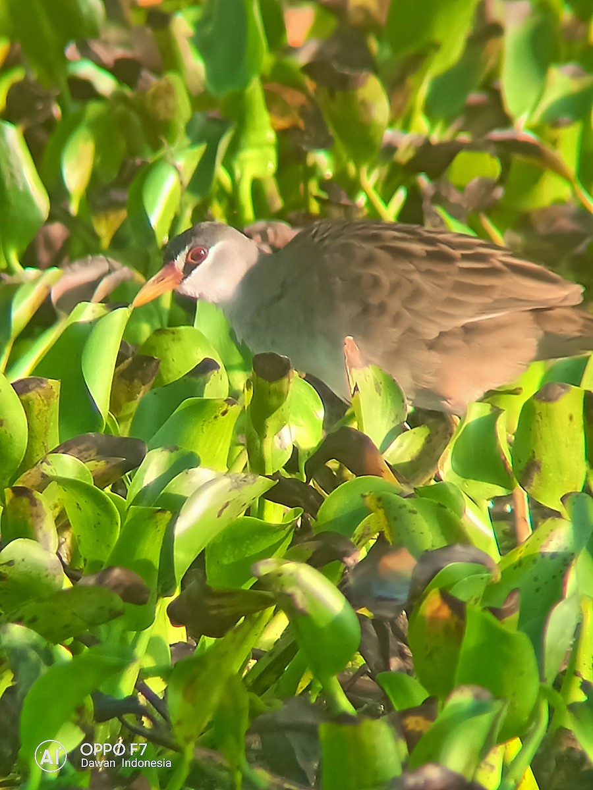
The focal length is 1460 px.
Which is closer: the point at [364, 246], the green leaf seen at [499, 667]?
A) the green leaf seen at [499, 667]
B) the point at [364, 246]

A

From the camera, how far is the point at [528, 613]?
A) 48.6 cm
B) 85.2 cm
C) 27.8 cm
D) 149.2 cm

A

Would you say the leaf with dark spots seen at [95, 457] sits under 80 cm away from the camera?
A) No
B) Yes

B

Camera distance of the point at [128, 625]?
A) 30.7 cm
B) 49.0 cm

B

distance from the leaf with dark spots seen at [95, 457] to the green leaf seen at [499, 667]?
A) 16.6 cm
B) 10.0 cm
C) 27.6 cm

A

What is the distance between the camera and the point at [128, 584]?
A) 101.0 cm
B) 47.3 cm
C) 459.7 cm
D) 215.4 cm

B

